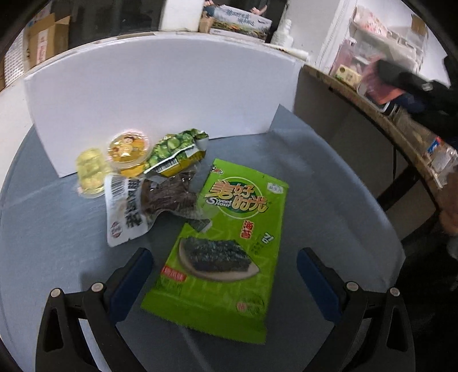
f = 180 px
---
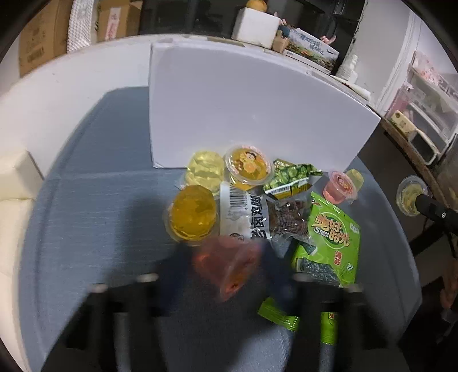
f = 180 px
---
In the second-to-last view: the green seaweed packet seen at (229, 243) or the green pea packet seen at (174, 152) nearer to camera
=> green seaweed packet
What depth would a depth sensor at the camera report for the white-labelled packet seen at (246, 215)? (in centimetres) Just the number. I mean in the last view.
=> 14.3
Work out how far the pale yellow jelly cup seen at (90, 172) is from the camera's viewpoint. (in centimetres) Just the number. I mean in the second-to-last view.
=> 11.9
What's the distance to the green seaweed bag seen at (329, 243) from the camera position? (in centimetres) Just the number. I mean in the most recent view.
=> 14.2
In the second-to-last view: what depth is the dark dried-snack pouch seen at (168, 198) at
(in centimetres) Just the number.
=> 12.6
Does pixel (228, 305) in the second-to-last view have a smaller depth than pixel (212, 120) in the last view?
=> yes
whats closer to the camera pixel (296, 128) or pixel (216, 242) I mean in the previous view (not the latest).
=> pixel (216, 242)
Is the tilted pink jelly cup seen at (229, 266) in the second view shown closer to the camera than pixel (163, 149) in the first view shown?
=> yes
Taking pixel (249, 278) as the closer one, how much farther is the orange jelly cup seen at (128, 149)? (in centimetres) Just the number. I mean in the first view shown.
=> 2.7
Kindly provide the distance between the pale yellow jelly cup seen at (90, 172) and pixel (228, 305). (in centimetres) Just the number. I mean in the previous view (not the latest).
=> 15.1
